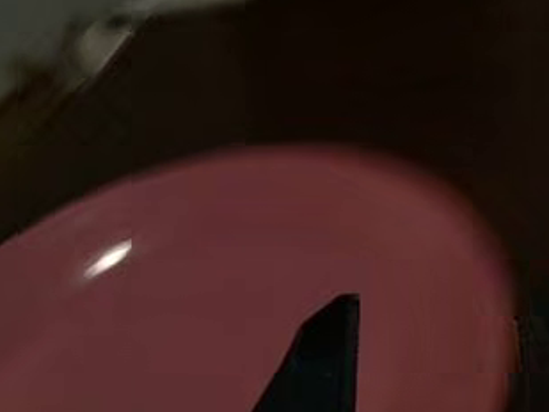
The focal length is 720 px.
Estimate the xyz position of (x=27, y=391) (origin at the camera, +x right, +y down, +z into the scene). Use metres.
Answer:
(-0.077, 0.059, 0.238)

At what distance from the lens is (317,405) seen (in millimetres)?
78

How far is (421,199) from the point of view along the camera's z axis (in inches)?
9.13

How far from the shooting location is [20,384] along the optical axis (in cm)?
24.2

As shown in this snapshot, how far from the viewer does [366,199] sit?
9.67 inches

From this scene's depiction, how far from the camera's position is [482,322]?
18.3cm

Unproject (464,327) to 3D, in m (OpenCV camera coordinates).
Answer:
(0.050, 0.032, 0.185)

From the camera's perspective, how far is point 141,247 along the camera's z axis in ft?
0.925

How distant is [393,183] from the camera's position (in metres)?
0.245

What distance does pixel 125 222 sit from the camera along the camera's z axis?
290 millimetres

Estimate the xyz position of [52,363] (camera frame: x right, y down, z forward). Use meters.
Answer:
(-0.072, 0.052, 0.247)

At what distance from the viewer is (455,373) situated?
0.174 m
